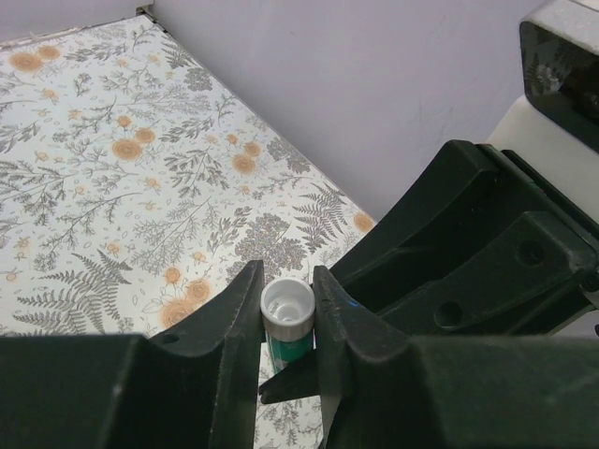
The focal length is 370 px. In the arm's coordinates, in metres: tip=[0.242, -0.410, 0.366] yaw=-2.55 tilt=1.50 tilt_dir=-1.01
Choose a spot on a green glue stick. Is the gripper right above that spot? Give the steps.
Green glue stick: pixel (287, 303)
Spot straight below the gripper: (159, 405)
Offset right in the image ≈ -0.007 m (as if seen from straight overhead; perspective puts the point's pixel right of the landing spot)
Offset up in the image ≈ -0.021 m (as if seen from straight overhead; perspective puts the point's pixel above the landing spot)
Image right, in the arm's axes = (cos(yaw), sin(yaw)) = (cos(-2.55), sin(-2.55)) = (-0.830, -0.558)
Image up, in the arm's axes = (-sin(yaw), cos(yaw)) = (0.558, -0.830)
Move = offset right × image right + offset up × image up = -0.007 × (-0.830, -0.558) + (-0.021) × (0.558, -0.830) = (-0.006, 0.021) m
New position = tip + move = (0.242, -0.410) + (-0.006, 0.021) = (0.236, -0.389) m
Distance to move = √((-0.006)² + 0.021²) = 0.022 m
Lined up (within 0.02 m)? 0.022 ≥ 0.02, so no
